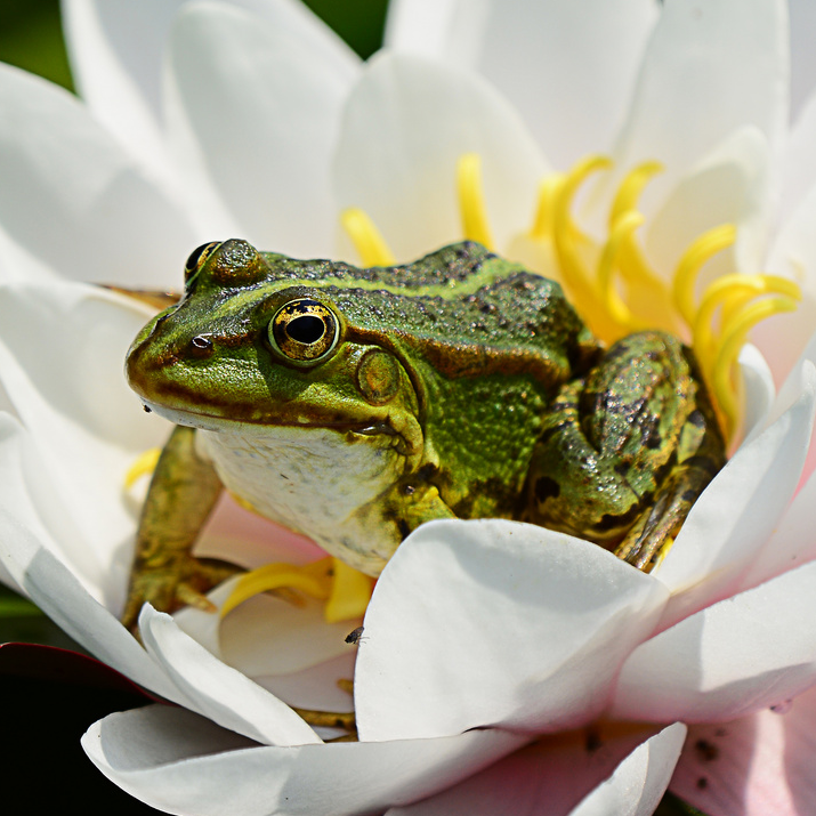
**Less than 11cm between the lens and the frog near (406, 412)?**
No

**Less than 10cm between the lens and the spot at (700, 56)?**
No

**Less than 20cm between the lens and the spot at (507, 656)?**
Yes

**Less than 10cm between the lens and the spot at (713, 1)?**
No

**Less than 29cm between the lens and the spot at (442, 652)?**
Yes

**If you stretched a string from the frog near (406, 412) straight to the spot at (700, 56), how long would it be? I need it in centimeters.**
4.8cm

